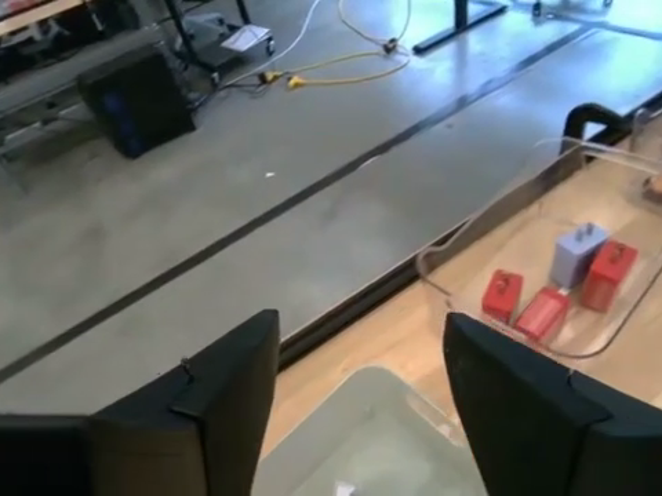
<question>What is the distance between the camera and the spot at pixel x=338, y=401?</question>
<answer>The range from the camera to the spot at pixel x=338, y=401 is 0.384 meters.</answer>
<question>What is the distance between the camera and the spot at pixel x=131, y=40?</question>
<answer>The range from the camera to the spot at pixel x=131, y=40 is 2.580 meters.</answer>
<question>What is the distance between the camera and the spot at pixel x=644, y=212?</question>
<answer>The range from the camera to the spot at pixel x=644, y=212 is 0.545 meters.</answer>
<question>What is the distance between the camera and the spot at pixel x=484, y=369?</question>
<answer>The range from the camera to the spot at pixel x=484, y=369 is 0.084 meters.</answer>
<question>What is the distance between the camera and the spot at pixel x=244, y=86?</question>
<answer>The range from the camera to the spot at pixel x=244, y=86 is 3.087 meters.</answer>
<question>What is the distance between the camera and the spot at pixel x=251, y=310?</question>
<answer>The range from the camera to the spot at pixel x=251, y=310 is 1.642 meters.</answer>
